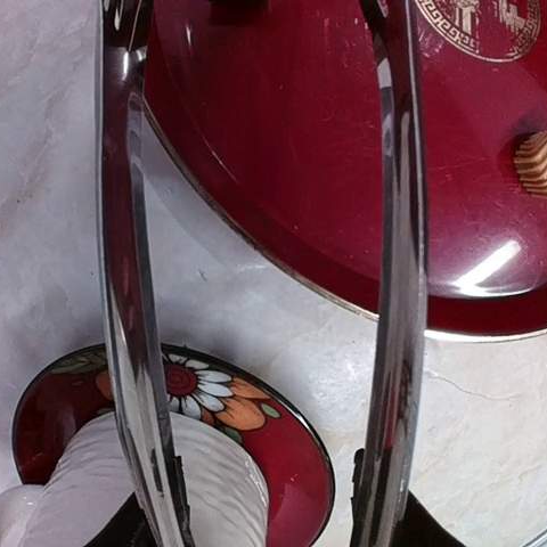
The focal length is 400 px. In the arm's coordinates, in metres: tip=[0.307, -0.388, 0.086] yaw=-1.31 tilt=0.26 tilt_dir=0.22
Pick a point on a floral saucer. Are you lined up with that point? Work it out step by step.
Floral saucer: at (209, 390)
Where the gripper would land: (266, 378)
Error right in the picture ≈ -0.023 m
Error up in the picture ≈ -0.009 m
Picture right, in the arm's axes = (cos(yaw), sin(yaw)) = (cos(-1.31), sin(-1.31)) = (0.258, -0.966)
Picture up, in the arm's axes = (-sin(yaw), cos(yaw)) = (0.966, 0.258)
Move = error right · picture right + error up · picture up = -0.023 · (0.258, -0.966) + (-0.009) · (0.966, 0.258) = (-0.015, 0.020) m
Target = tip + move = (0.307, -0.388) + (-0.015, 0.020) = (0.292, -0.368) m
Distance to move = √((-0.015)² + 0.020²) = 0.025 m
Lined up (within 0.02 m)? 0.025 ≥ 0.02, so no
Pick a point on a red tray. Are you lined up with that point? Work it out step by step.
Red tray: at (261, 90)
Where the gripper would land: (266, 378)
Error right in the picture ≈ 0.001 m
Error up in the picture ≈ 0.108 m
Picture right, in the arm's axes = (cos(yaw), sin(yaw)) = (cos(-1.31), sin(-1.31)) = (0.258, -0.966)
Picture up, in the arm's axes = (-sin(yaw), cos(yaw)) = (0.966, 0.258)
Move = error right · picture right + error up · picture up = 0.001 · (0.258, -0.966) + 0.108 · (0.966, 0.258) = (0.105, 0.027) m
Target = tip + move = (0.307, -0.388) + (0.105, 0.027) = (0.412, -0.361) m
Distance to move = √(0.105² + 0.027²) = 0.108 m
Lined up (within 0.02 m)? 0.108 ≥ 0.02, so no
